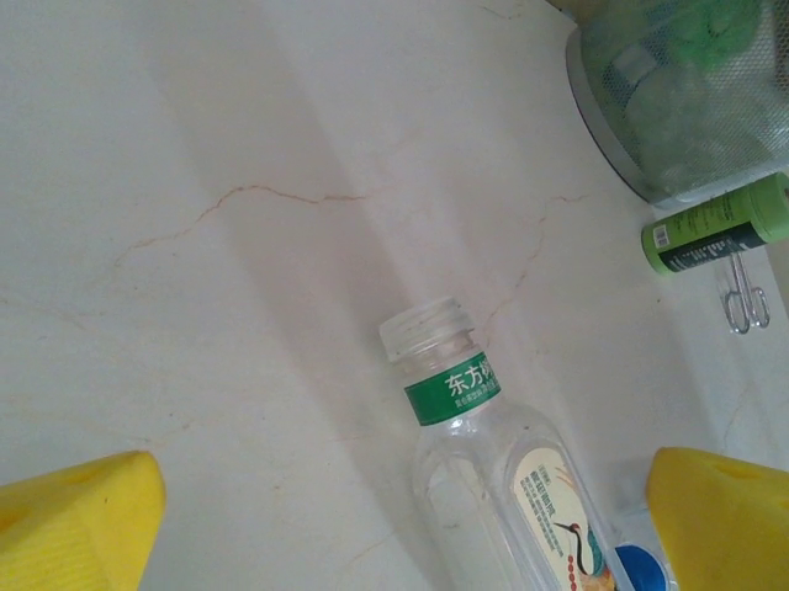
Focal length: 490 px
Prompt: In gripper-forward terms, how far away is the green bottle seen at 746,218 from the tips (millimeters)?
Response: 288 mm in the pointing direction.

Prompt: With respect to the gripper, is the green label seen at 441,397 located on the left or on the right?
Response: My answer: right.

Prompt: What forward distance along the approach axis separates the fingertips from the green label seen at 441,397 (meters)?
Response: Something like 0.091 m.

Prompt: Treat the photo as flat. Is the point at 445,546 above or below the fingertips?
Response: The point at 445,546 appears below the fingertips in the photo.

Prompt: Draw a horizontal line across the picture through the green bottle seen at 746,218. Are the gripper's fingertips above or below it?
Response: In the picture, the gripper's fingertips are below the green bottle seen at 746,218.

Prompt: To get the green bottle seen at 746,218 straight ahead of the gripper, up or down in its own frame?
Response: Go down.

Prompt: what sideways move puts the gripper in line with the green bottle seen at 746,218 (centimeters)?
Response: Should be 26.4 cm right.

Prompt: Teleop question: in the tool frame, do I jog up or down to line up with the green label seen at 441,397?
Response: Go down.

